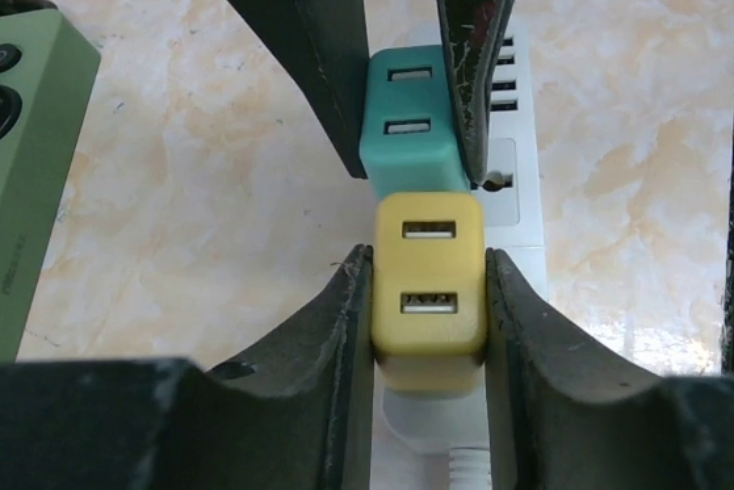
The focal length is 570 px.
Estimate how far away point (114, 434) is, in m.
0.03
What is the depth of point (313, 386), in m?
0.06
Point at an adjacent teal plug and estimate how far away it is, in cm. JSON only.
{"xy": [409, 142], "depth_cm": 14.5}
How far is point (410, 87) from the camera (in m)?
0.15
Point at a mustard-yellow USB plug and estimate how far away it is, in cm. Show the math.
Pixel: (428, 247)
Edges: (428, 193), (428, 390)
Apparent size = 390 − 193 = 197 px
Real size ≈ 4.7 cm
Distance = focal length × real size / apparent size = 570 × 4.7 / 197 = 13.6 cm
